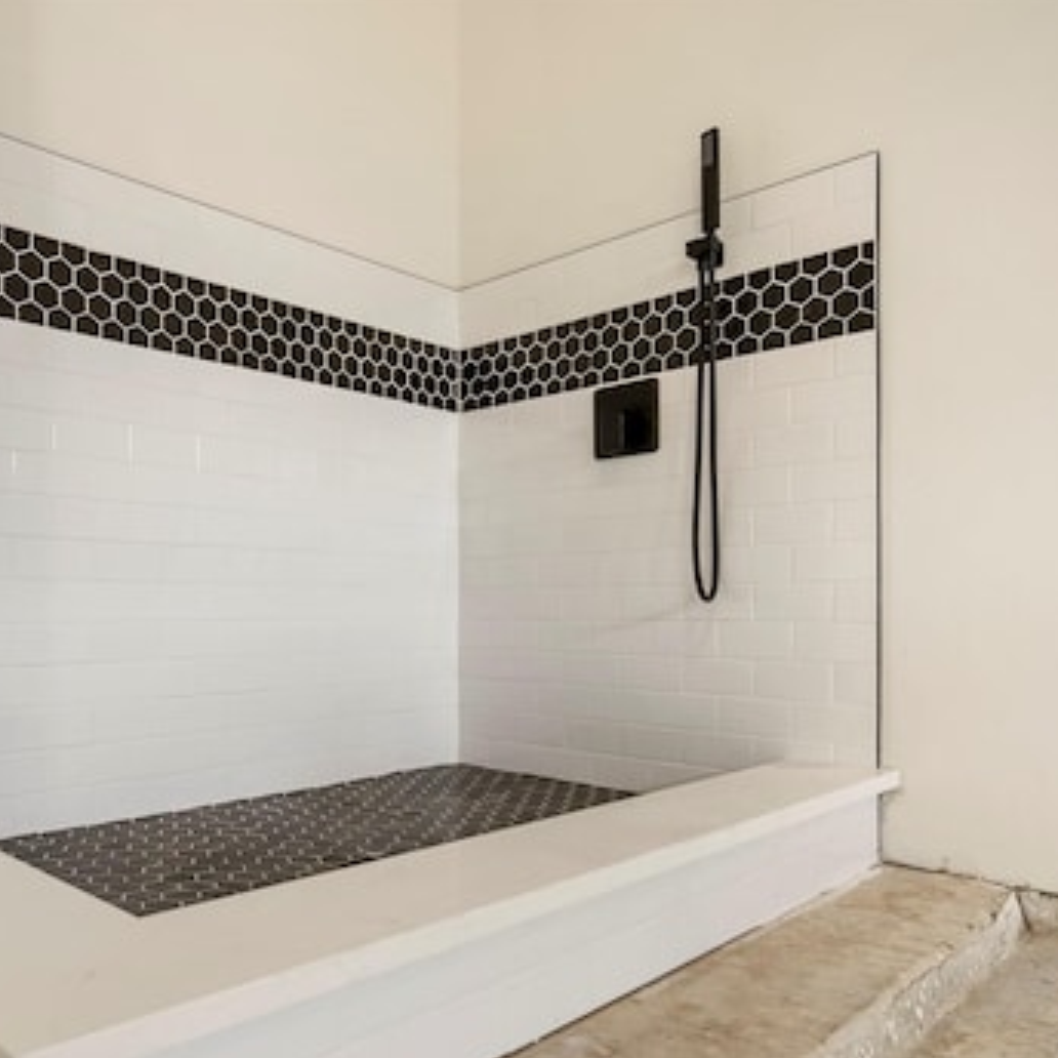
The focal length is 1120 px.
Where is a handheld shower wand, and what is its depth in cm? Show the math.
Location: (705, 376)
Edges: (705, 598), (711, 130)
Size in pixels = sqrt((711 - 705)**2 + (598 - 130)**2) = 468 px
Physical size ~ 87.0 cm
Depth = focal length * physical size / size in pixels = 1120 * 87.0 / 468 = 208.2 cm
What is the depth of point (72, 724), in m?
1.947
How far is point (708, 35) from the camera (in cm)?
214.9
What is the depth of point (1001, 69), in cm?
181.0
